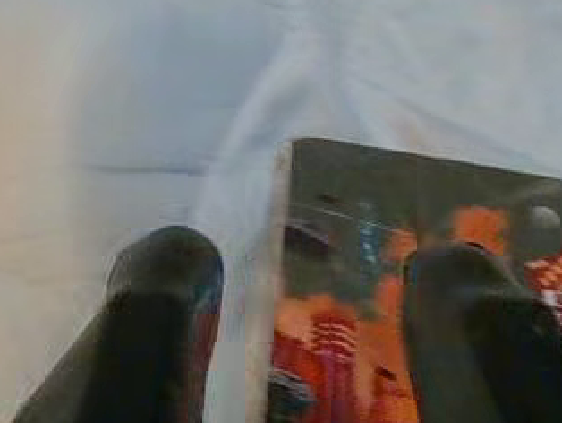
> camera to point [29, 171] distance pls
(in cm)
Around 19.0 cm.
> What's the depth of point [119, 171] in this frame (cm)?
Around 19.7 cm.
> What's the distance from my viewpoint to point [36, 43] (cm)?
Around 21.8 cm.
